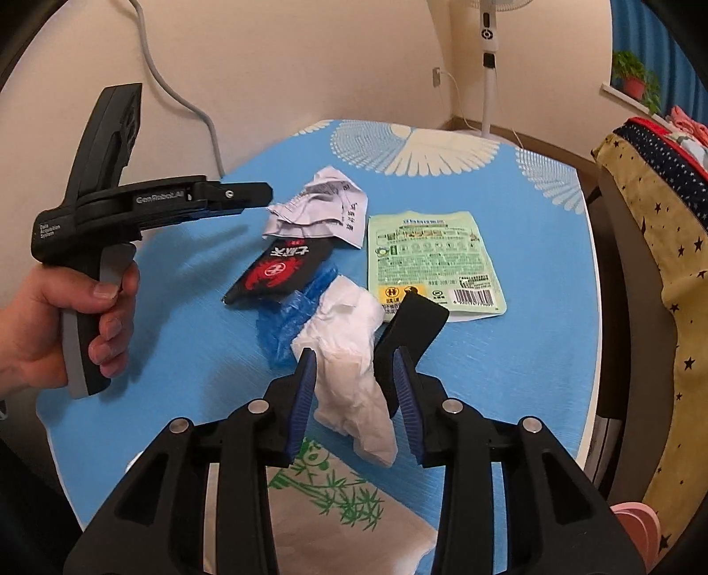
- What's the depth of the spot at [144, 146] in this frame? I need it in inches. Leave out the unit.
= 8.6
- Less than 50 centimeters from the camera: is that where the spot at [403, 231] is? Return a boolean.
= True
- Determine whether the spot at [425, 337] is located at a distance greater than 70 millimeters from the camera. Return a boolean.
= True
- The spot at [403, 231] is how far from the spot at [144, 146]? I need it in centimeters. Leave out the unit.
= 31.8
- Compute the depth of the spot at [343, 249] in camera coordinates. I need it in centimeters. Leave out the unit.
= 22.7
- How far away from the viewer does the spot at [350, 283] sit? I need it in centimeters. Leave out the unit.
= 15.1
